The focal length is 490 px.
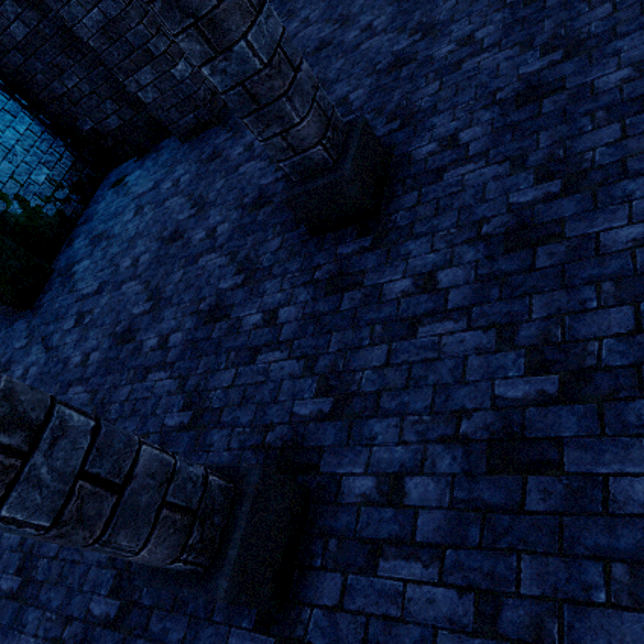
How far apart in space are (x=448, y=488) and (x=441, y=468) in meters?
0.13

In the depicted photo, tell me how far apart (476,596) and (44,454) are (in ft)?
6.30

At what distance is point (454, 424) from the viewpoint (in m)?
2.64

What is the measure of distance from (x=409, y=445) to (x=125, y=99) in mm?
8239

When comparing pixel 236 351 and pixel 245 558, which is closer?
pixel 245 558

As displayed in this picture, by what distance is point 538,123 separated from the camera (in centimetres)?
368

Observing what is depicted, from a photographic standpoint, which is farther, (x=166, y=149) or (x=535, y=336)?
(x=166, y=149)

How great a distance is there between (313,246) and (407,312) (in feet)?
4.88

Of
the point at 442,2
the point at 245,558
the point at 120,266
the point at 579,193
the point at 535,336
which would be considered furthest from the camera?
the point at 120,266

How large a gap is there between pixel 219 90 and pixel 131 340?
9.82ft

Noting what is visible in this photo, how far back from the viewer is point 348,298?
3.85 meters

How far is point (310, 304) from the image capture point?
4102 mm

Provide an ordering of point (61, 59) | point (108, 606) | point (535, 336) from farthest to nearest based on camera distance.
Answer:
point (61, 59) → point (108, 606) → point (535, 336)

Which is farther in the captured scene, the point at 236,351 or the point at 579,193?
the point at 236,351

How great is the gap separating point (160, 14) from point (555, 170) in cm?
272

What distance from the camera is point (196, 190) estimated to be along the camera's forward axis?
23.2ft

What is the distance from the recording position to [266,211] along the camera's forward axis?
5507mm

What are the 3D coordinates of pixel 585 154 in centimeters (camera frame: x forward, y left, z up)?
(322, -177, 111)

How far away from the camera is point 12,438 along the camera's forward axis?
6.26ft

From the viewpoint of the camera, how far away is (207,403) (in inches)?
165

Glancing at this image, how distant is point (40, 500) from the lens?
1925 millimetres

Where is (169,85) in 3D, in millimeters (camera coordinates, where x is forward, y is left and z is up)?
(7767, 2099, 3290)

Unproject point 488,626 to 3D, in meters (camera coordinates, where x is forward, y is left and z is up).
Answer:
(1.94, -0.74, -1.36)
